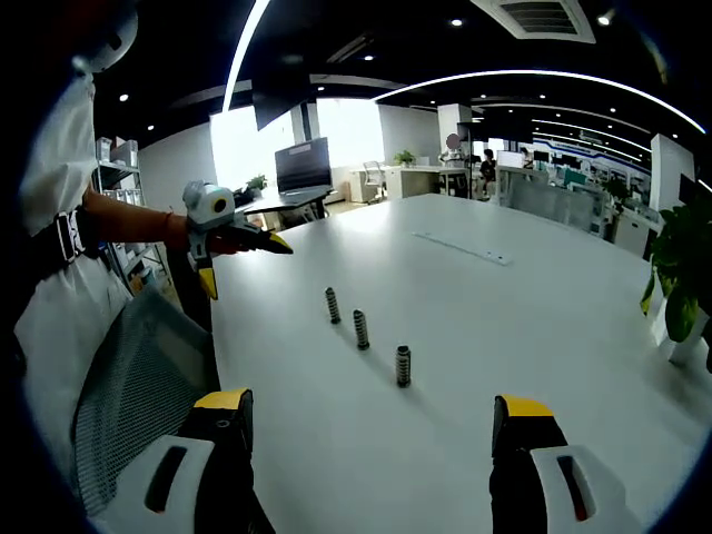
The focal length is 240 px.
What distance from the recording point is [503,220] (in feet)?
2.476

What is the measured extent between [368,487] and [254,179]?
3400 mm

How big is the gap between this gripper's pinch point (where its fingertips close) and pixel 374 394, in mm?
134

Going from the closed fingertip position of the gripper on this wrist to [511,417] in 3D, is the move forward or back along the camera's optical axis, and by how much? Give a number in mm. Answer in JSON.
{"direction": "back", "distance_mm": 51}

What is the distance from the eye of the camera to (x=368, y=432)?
0.203m

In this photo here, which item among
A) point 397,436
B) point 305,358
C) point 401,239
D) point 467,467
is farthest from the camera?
point 401,239

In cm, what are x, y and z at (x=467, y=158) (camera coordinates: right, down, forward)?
(181.4, -226.7, 352.6)

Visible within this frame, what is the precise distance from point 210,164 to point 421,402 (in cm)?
443.9

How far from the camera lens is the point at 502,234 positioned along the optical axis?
0.636 m

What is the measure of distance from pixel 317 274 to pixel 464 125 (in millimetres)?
3987

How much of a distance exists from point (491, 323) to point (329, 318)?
0.252 m

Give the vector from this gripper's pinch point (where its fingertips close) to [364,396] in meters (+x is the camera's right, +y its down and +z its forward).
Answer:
(-0.007, 0.063, 0.117)

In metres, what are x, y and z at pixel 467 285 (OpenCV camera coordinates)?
(0.189, 0.001, 0.414)

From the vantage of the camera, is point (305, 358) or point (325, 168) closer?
point (305, 358)

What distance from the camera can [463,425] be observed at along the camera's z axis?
194 mm

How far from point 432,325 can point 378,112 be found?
5.579 m

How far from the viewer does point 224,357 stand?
305 mm

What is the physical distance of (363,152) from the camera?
4.510 meters

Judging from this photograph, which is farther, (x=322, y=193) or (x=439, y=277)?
(x=322, y=193)

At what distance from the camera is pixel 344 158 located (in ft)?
14.322

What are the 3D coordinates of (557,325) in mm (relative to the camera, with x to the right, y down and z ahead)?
(307, 65, 284)

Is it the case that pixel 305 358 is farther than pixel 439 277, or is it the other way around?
pixel 439 277

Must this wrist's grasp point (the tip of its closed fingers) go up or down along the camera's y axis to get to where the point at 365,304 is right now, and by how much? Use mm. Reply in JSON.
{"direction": "up", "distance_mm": 29}

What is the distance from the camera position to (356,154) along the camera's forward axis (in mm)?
4448

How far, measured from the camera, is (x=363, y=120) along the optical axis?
165.92 inches

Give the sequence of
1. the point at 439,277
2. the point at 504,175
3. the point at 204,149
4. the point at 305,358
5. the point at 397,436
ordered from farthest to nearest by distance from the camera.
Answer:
1. the point at 204,149
2. the point at 504,175
3. the point at 439,277
4. the point at 305,358
5. the point at 397,436

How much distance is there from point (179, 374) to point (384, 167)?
483.6cm
